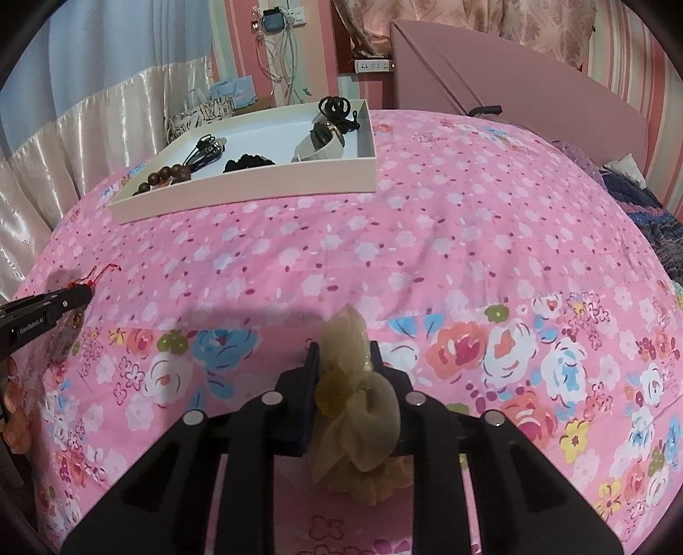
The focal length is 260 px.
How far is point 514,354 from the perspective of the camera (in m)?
0.114

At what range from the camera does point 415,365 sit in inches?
4.71

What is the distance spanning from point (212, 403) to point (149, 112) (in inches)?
31.08

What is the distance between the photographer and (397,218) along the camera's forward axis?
0.194 m

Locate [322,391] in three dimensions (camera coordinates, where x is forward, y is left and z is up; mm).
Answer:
(86, 7, -39)

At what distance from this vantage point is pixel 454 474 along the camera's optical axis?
0.044m

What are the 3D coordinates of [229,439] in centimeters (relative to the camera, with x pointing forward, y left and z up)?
(6.1, 3.3, -4.6)

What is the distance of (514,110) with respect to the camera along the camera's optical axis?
0.808 metres

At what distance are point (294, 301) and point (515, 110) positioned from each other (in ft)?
4.261

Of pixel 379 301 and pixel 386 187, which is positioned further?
pixel 386 187

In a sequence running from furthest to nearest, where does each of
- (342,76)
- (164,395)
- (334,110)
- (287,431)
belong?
1. (342,76)
2. (334,110)
3. (164,395)
4. (287,431)

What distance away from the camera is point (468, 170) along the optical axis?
9.09 inches

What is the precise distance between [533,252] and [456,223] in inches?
2.58

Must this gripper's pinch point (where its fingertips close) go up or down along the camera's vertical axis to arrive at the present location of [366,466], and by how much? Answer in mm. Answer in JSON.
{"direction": "down", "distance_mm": 19}

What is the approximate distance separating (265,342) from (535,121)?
1411 millimetres

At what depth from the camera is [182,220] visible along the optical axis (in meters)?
0.226

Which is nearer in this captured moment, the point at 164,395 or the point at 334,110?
the point at 164,395

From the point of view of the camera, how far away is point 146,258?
19.3cm

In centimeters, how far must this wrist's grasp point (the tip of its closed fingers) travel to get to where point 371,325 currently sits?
2.1

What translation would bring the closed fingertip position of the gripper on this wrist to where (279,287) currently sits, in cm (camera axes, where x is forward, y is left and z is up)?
(3.0, 4.0, 3.2)

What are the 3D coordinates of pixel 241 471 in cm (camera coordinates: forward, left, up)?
(4.5, 2.3, -4.4)

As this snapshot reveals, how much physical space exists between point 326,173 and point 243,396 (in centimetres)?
17.9

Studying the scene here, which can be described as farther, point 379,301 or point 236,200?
point 236,200

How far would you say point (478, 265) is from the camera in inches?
6.13

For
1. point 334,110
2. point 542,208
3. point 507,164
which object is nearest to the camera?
point 542,208

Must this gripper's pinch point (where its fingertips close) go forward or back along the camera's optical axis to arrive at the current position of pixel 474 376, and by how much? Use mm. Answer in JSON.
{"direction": "back", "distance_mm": 18}

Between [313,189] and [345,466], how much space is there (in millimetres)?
208
